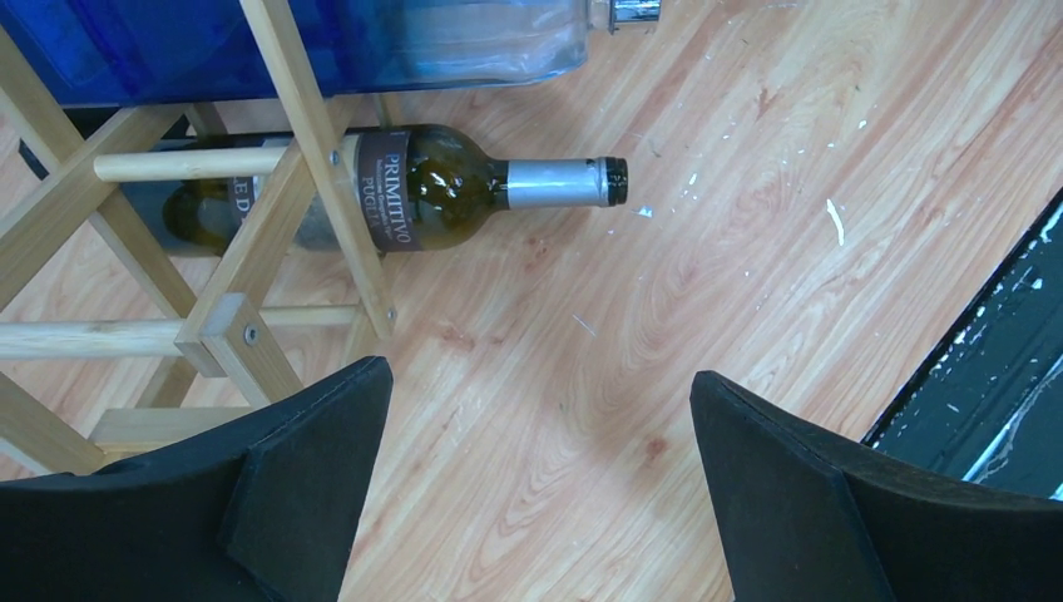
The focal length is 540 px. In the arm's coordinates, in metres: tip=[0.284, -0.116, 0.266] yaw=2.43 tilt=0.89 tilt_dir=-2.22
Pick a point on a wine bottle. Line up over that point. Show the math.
Wine bottle: at (425, 190)
Spot straight below the gripper: (572, 336)
Gap right in the image ≈ -0.077 m
Gap up in the image ≈ 0.083 m
Image right, in the arm's axes = (cos(yaw), sin(yaw)) = (cos(2.43), sin(2.43)) = (-0.757, 0.653)
Image up, in the arm's axes = (-sin(yaw), cos(yaw)) = (-0.653, -0.757)
Move = gap right × image right + gap up × image up = -0.077 × (-0.757, 0.653) + 0.083 × (-0.653, -0.757) = (0.004, -0.113) m
Goal = tip + move = (0.284, -0.116) + (0.004, -0.113) = (0.288, -0.229) m
Distance to move = √(0.004² + (-0.113)²) = 0.113 m
Lined up to begin with (within 0.02 m)? 0.113 ≥ 0.02, so no
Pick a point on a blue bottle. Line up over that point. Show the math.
Blue bottle: at (187, 44)
Spot straight below the gripper: (572, 336)
Gap right in the image ≈ -0.179 m
Gap up in the image ≈ 0.142 m
Image right, in the arm's axes = (cos(yaw), sin(yaw)) = (cos(2.43), sin(2.43)) = (-0.757, 0.653)
Image up, in the arm's axes = (-sin(yaw), cos(yaw)) = (-0.653, -0.757)
Move = gap right × image right + gap up × image up = -0.179 × (-0.757, 0.653) + 0.142 × (-0.653, -0.757) = (0.043, -0.224) m
Goal = tip + move = (0.284, -0.116) + (0.043, -0.224) = (0.327, -0.340) m
Distance to move = √(0.043² + (-0.224)²) = 0.228 m
Lined up to begin with (within 0.02 m)? 0.228 ≥ 0.02, so no
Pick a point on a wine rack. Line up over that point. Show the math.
Wine rack: at (306, 138)
Spot straight below the gripper: (572, 336)
Gap right in the image ≈ -0.110 m
Gap up in the image ≈ 0.090 m
Image right, in the arm's axes = (cos(yaw), sin(yaw)) = (cos(2.43), sin(2.43)) = (-0.757, 0.653)
Image up, in the arm's axes = (-sin(yaw), cos(yaw)) = (-0.653, -0.757)
Move = gap right × image right + gap up × image up = -0.110 × (-0.757, 0.653) + 0.090 × (-0.653, -0.757) = (0.024, -0.140) m
Goal = tip + move = (0.284, -0.116) + (0.024, -0.140) = (0.308, -0.256) m
Distance to move = √(0.024² + (-0.140)²) = 0.142 m
Lined up to begin with (within 0.02 m)? 0.142 ≥ 0.02, so no
